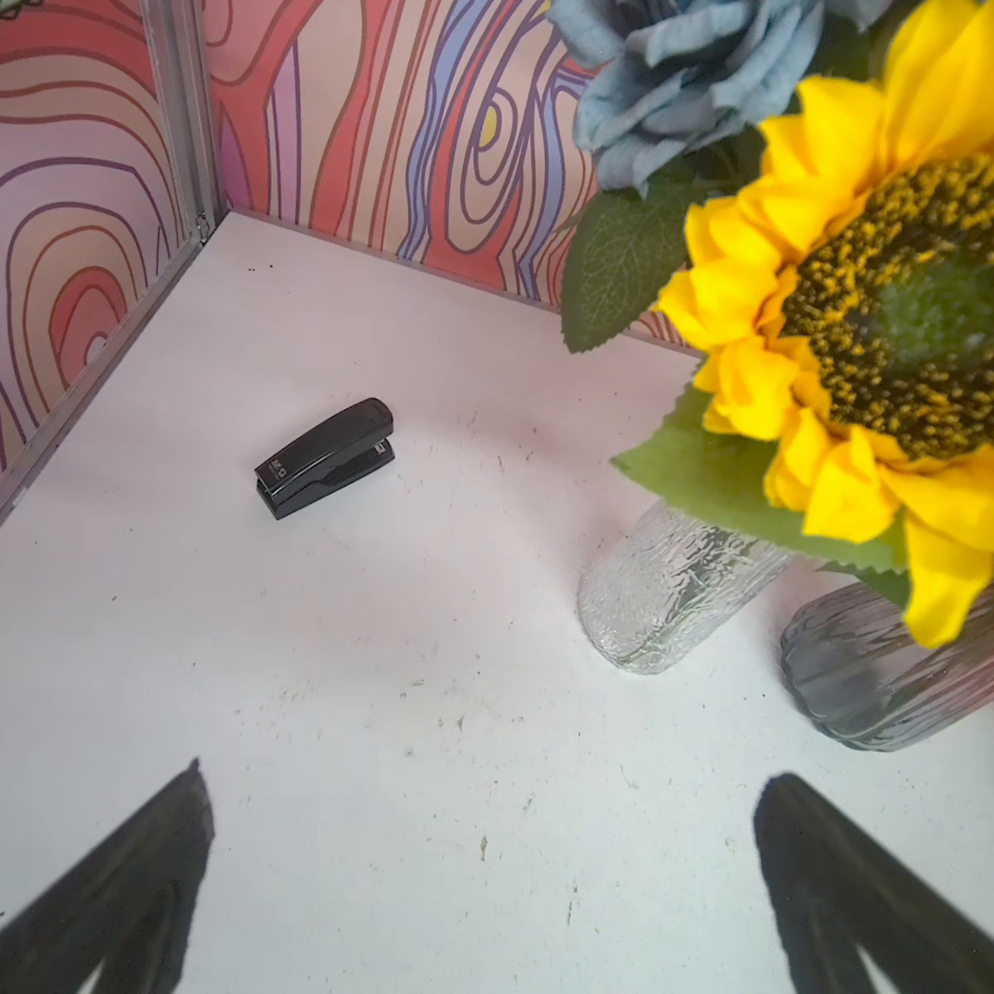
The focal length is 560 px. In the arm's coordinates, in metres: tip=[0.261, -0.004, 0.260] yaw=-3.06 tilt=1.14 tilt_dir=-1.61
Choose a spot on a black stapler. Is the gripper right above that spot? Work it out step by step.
Black stapler: pixel (328, 457)
Where the gripper would land: (354, 899)
Offset right in the image ≈ -0.051 m
Offset up in the image ≈ 0.231 m
Image right, in the arm's axes = (cos(yaw), sin(yaw)) = (cos(-3.06), sin(-3.06)) = (-0.997, -0.082)
Image up, in the arm's axes = (-sin(yaw), cos(yaw)) = (0.082, -0.997)
Move = offset right * image right + offset up * image up = -0.051 * (-0.997, -0.082) + 0.231 * (0.082, -0.997) = (0.070, -0.226) m
Target = tip + move = (0.261, -0.004) + (0.070, -0.226) = (0.331, -0.230) m
Length of the move = sqrt(0.070^2 + (-0.226)^2) = 0.237 m
Lined up (within 0.02 m)? 0.237 >= 0.02, so no
